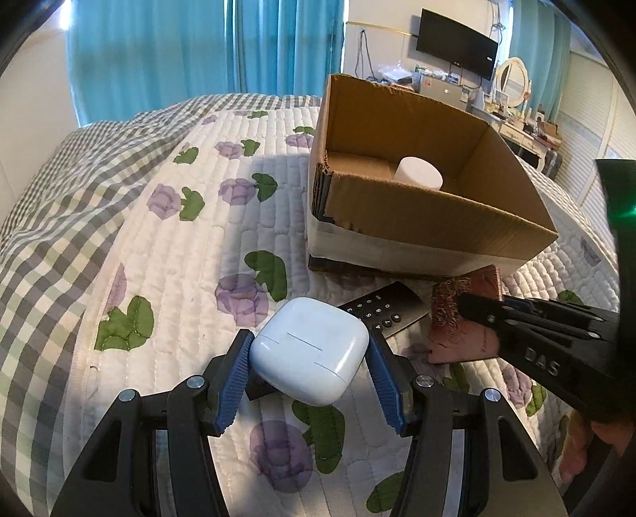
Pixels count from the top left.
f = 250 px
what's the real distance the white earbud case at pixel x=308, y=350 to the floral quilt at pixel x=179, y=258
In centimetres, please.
12.7 cm.

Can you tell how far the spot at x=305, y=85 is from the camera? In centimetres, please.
164.7 cm.

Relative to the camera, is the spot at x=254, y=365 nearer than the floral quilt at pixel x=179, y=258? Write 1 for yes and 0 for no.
1

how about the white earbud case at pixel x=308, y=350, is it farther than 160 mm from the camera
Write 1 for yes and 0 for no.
0

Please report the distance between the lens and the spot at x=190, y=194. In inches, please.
8.4 in.

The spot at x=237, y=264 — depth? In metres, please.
0.194 m.

